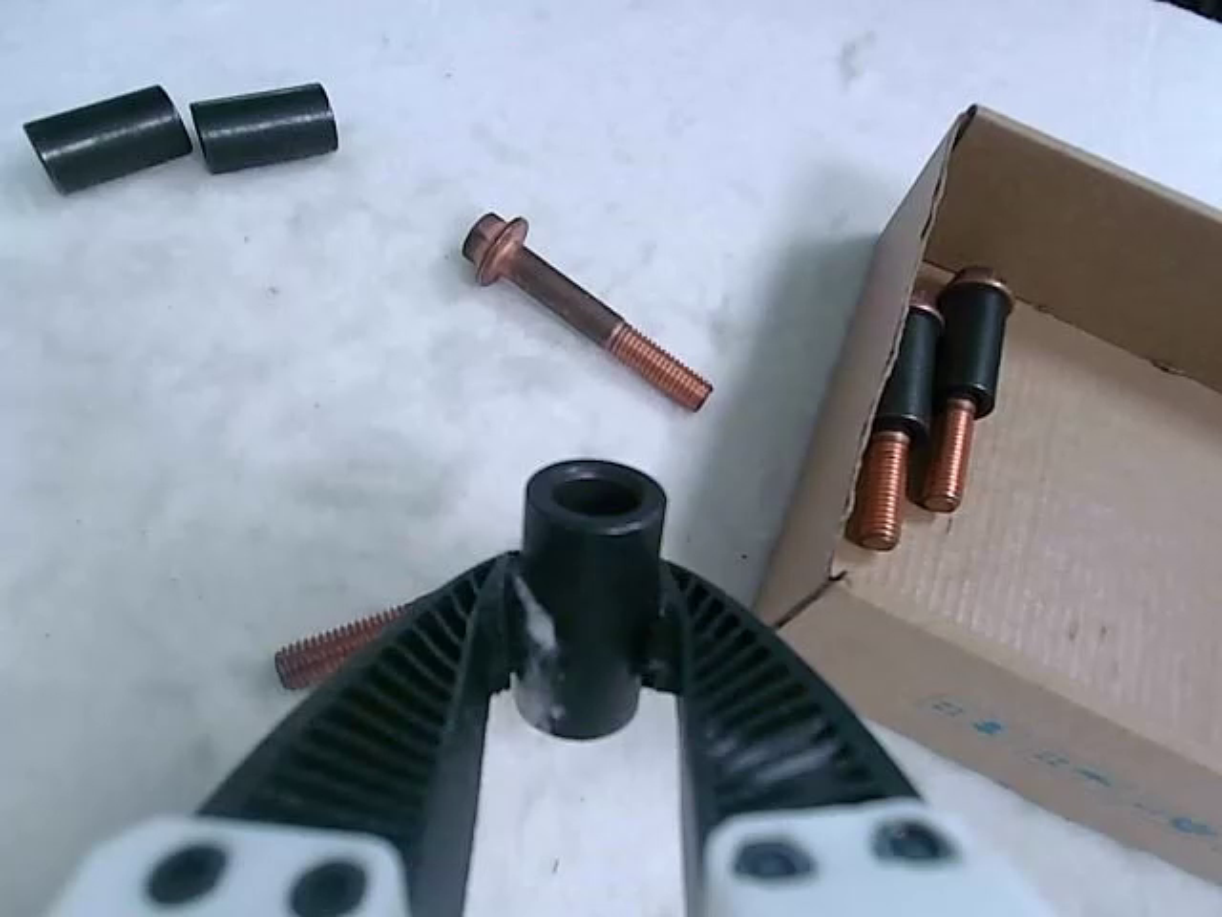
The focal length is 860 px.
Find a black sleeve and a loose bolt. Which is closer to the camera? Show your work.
Black sleeve: pixel (594, 595), depth ≈ 11.9 cm
Loose bolt: pixel (568, 297), depth ≈ 22.5 cm
Compare the depths: 11.9 < 22.5
Closer: black sleeve
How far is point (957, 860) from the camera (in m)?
0.074
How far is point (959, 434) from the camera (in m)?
0.225
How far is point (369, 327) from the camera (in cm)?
22.0
